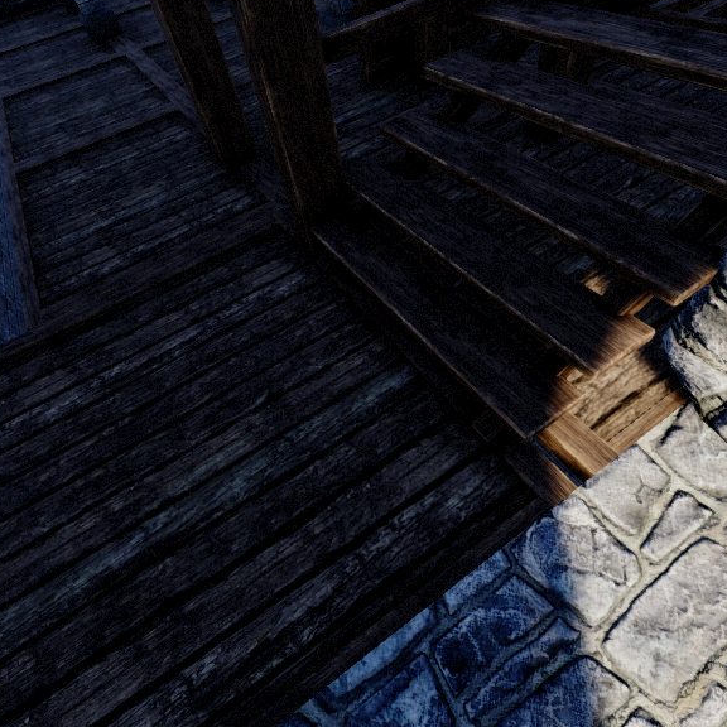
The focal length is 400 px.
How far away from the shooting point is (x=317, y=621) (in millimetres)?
1653

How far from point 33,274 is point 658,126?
169 inches

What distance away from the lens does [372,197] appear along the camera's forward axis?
246cm

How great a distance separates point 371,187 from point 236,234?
1.29 metres

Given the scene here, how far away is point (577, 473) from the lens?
195 cm

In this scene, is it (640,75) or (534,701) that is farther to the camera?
(640,75)

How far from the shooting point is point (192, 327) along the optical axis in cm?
274

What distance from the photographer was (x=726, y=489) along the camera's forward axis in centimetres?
173

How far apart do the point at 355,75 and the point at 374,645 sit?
18.6ft

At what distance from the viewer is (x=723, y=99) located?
3.54m

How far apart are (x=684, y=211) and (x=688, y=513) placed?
7.06 ft

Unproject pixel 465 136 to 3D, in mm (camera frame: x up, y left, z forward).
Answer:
(1313, -586, 2358)

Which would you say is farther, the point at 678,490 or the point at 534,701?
the point at 678,490

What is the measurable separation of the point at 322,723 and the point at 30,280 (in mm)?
3694

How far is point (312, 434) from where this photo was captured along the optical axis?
215 cm

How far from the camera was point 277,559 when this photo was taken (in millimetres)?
1810

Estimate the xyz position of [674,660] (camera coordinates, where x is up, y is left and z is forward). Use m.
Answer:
(-1.04, -1.08, 1.43)

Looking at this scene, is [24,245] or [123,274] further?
[24,245]

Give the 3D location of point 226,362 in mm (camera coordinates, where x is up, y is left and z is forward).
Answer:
(4, 862, 2516)

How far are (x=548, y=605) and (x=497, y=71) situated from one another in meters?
2.68

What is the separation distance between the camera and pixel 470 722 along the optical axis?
54.9 inches

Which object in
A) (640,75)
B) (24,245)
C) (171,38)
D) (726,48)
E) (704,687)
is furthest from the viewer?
(640,75)

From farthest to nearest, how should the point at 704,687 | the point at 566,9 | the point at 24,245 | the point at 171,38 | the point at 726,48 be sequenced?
the point at 24,245 → the point at 171,38 → the point at 566,9 → the point at 726,48 → the point at 704,687
